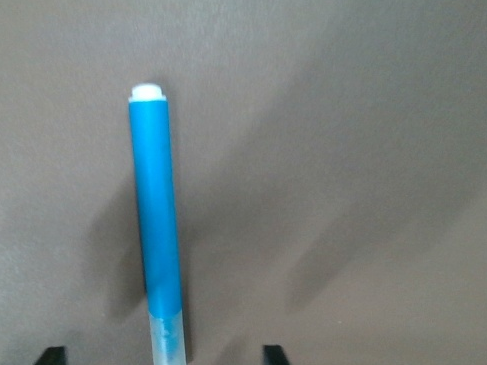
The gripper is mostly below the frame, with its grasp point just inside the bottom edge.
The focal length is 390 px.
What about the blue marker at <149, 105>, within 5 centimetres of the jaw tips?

no

